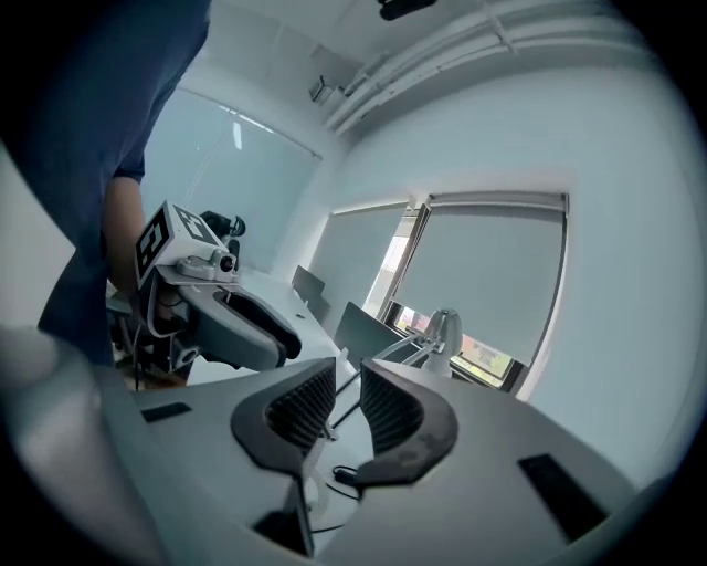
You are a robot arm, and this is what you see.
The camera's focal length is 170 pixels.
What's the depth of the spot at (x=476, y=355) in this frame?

about 707 millimeters

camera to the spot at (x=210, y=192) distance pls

about 1387 millimeters

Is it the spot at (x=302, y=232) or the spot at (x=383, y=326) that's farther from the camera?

the spot at (x=302, y=232)

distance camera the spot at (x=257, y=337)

about 103 millimeters

